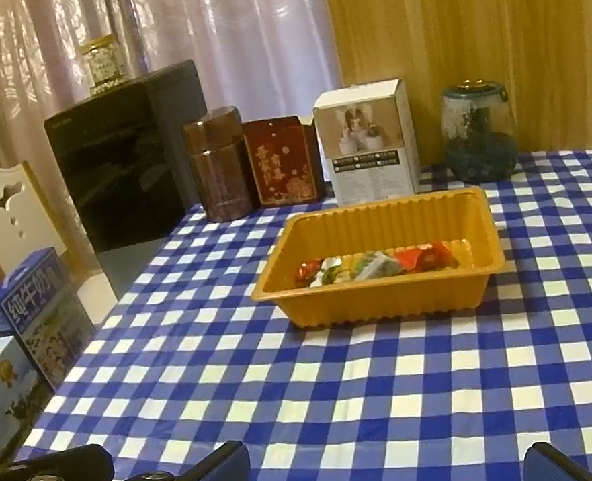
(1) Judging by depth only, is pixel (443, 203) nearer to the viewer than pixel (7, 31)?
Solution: yes
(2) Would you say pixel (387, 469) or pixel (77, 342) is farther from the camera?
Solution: pixel (77, 342)
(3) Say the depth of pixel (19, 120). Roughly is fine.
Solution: ~203 cm
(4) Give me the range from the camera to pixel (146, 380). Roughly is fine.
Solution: ~57 cm
